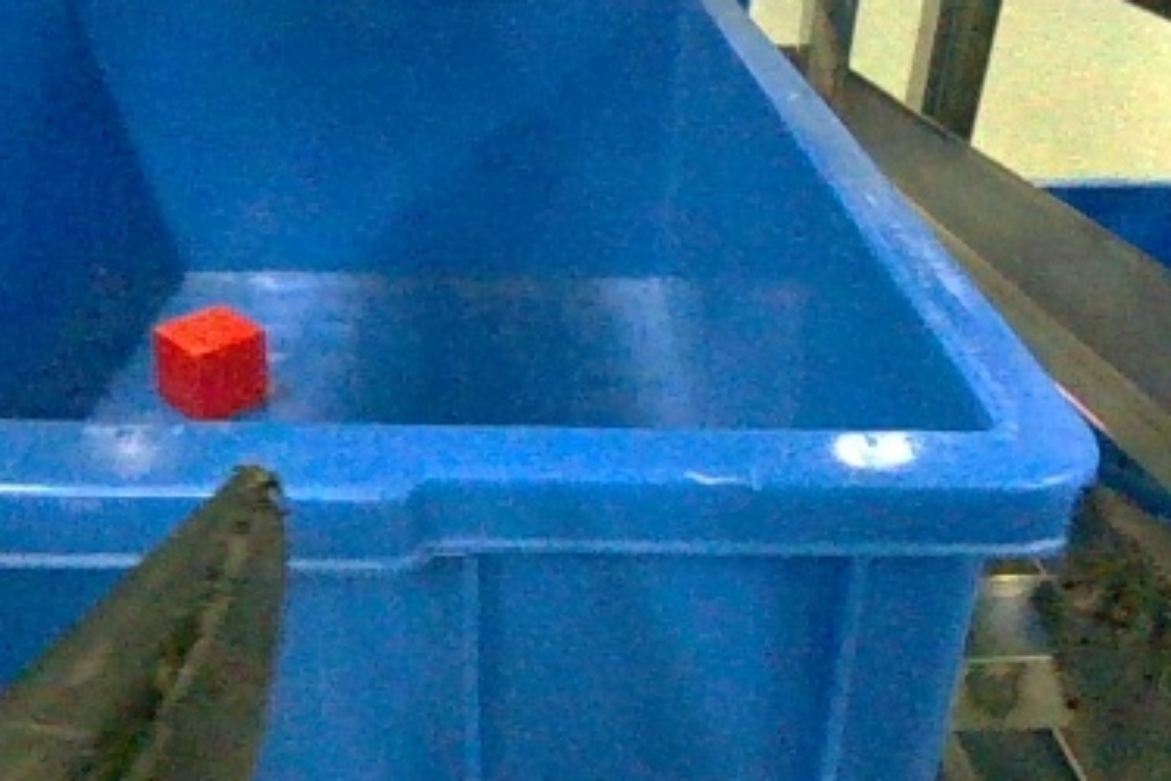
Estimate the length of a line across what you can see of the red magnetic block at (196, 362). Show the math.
Physical size ~ 4.7 cm
Endpoints: (157, 362), (266, 362)
Size in the image = 266 - 157 = 109 px
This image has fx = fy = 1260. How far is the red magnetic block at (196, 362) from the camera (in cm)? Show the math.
Distance from the camera = focal length * physical size / size in the image = 1260 * 4.7 / 109 = 54.3 cm
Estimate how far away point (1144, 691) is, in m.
0.085
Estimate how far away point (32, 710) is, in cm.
7.2
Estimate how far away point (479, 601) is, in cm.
21.5
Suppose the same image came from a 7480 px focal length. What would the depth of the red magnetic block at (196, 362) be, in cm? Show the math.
Distance from the camera = focal length * physical size / size in the image = 7480 * 4.7 / 109 = 322.5 cm
